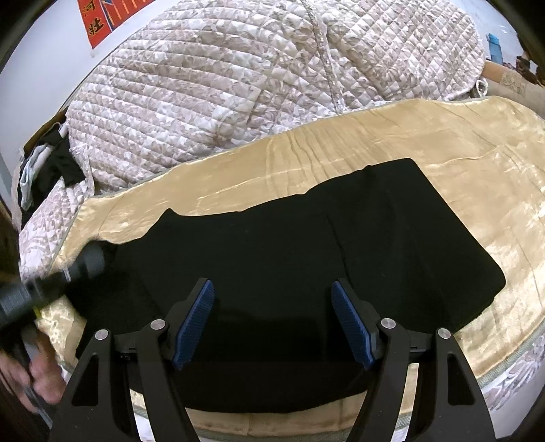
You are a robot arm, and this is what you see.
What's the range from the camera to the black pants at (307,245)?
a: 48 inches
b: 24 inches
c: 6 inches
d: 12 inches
c
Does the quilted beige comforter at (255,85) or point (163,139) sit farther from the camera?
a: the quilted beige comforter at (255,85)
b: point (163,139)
b
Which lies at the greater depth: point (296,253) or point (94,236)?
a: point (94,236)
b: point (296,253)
a
